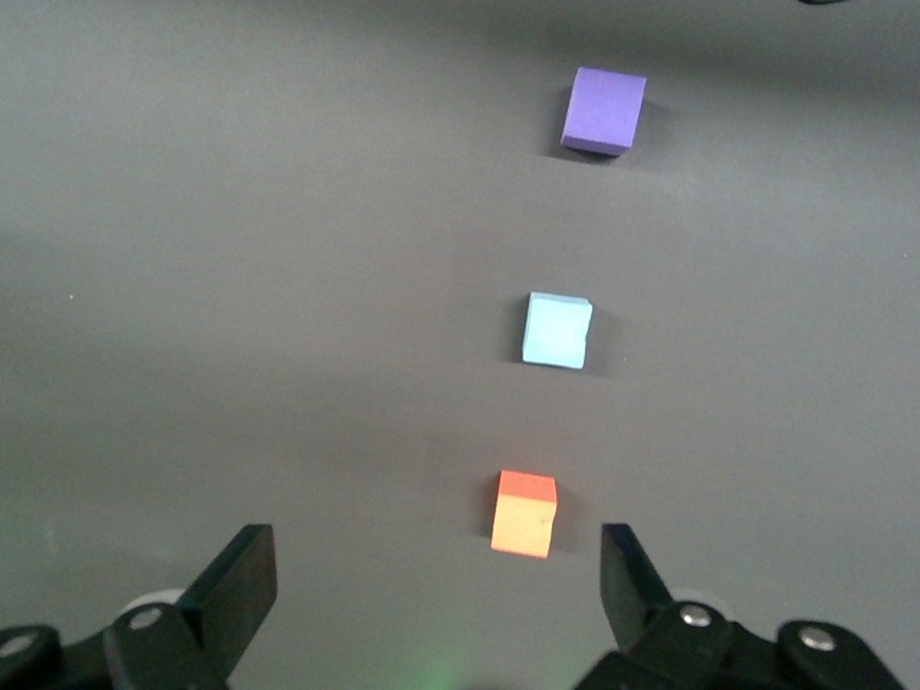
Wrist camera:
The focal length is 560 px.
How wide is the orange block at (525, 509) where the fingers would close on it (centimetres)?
5.9 cm
